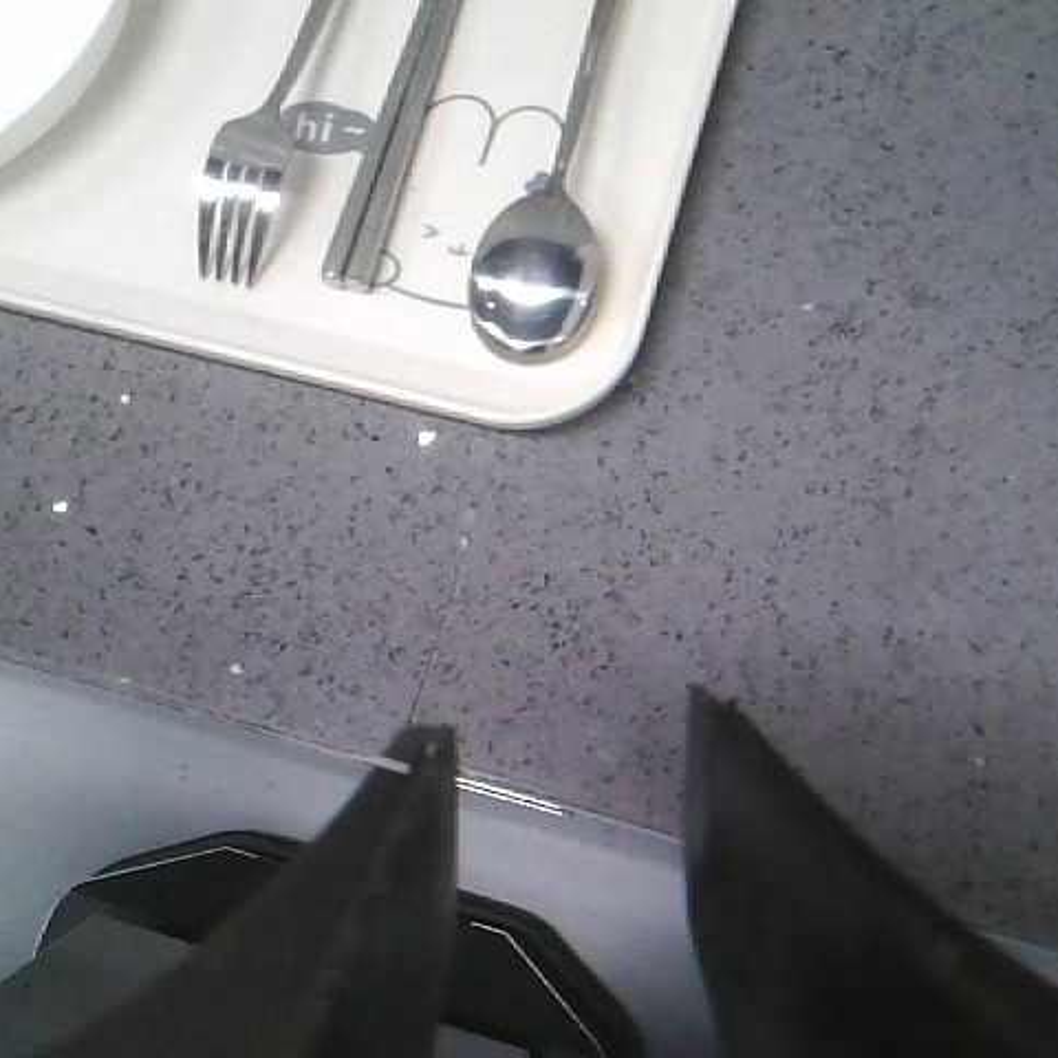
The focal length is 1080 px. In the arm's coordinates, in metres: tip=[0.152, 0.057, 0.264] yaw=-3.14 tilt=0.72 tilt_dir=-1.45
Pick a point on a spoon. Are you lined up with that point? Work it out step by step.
Spoon: pixel (534, 274)
Spot straight below the gripper: (651, 860)
Error right in the picture: about -0.025 m
Error up in the picture: about 0.155 m
Picture right, in the arm's axes = (cos(yaw), sin(yaw)) = (cos(-3.14), sin(-3.14)) = (-1.000, -0.002)
Picture up, in the arm's axes = (-sin(yaw), cos(yaw)) = (0.002, -1.000)
Move = error right * picture right + error up * picture up = -0.025 * (-1.000, -0.002) + 0.155 * (0.002, -1.000) = (0.025, -0.155) m
Target = tip + move = (0.152, 0.057) + (0.025, -0.155) = (0.177, -0.098) m
Length of the move = sqrt(0.025^2 + (-0.155)^2) = 0.157 m
Lined up (within 0.02 m)? 0.157 >= 0.02, so no
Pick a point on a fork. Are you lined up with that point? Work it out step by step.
Fork: pixel (241, 186)
Spot straight below the gripper: (651, 860)
Error right in the picture: about -0.112 m
Error up in the picture: about 0.191 m
Picture right, in the arm's axes = (cos(yaw), sin(yaw)) = (cos(-3.14), sin(-3.14)) = (-1.000, -0.002)
Picture up, in the arm's axes = (-sin(yaw), cos(yaw)) = (0.002, -1.000)
Move = error right * picture right + error up * picture up = -0.112 * (-1.000, -0.002) + 0.191 * (0.002, -1.000) = (0.112, -0.191) m
Target = tip + move = (0.152, 0.057) + (0.112, -0.191) = (0.264, -0.134) m
Length of the move = sqrt(0.112^2 + (-0.191)^2) = 0.221 m
Lined up (within 0.02 m)? 0.221 >= 0.02, so no
